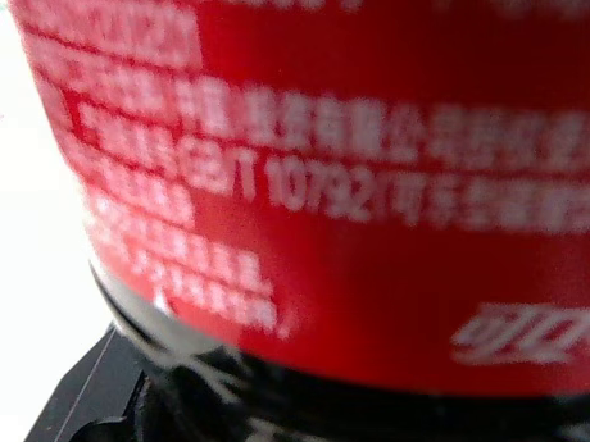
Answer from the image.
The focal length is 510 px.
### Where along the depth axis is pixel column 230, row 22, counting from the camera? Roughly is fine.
4 centimeters.

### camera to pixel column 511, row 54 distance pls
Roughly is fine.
4 centimeters.

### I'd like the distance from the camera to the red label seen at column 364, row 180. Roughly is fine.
4 centimeters.

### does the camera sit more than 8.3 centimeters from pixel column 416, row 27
No.

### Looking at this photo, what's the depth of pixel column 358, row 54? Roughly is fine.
4 centimeters.

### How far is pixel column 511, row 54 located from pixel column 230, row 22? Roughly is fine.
2 centimeters.

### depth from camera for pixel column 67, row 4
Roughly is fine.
5 centimeters.

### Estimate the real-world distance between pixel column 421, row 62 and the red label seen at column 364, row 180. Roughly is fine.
1 centimeter.

